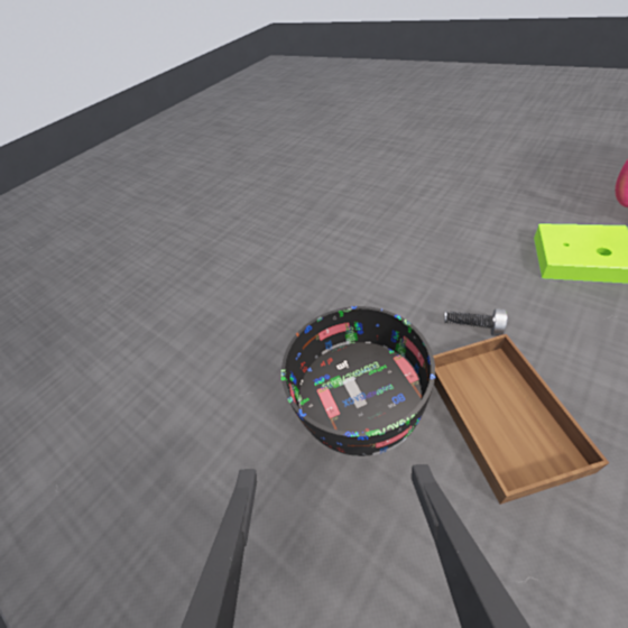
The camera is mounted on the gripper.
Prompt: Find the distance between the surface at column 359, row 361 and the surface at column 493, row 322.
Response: 0.096 m

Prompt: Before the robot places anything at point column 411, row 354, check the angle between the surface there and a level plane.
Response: 83 deg

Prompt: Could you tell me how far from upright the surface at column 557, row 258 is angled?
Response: 89 deg

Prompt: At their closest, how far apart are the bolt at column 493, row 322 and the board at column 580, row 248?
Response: 0.059 m

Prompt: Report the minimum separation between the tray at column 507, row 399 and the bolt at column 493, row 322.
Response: 0.004 m

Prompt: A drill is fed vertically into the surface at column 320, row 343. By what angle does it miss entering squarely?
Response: 83 deg

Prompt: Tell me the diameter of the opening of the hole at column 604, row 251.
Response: 0.010 m

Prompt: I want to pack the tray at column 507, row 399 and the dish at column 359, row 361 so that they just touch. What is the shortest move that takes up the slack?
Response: 0.005 m

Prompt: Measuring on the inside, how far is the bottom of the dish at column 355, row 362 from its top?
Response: 0.034 m

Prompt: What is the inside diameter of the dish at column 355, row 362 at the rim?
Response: 0.086 m

